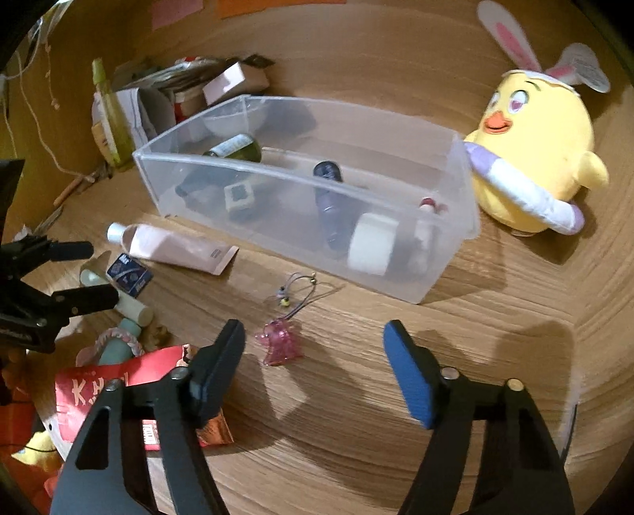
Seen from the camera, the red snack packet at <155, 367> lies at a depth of 100 millimetres.
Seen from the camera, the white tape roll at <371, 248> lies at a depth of 133 millimetres.
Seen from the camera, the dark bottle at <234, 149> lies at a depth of 215 millimetres.
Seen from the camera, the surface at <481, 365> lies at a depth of 121 millimetres.
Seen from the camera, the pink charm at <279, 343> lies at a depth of 138 millimetres.
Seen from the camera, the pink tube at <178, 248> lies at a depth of 178 millimetres.
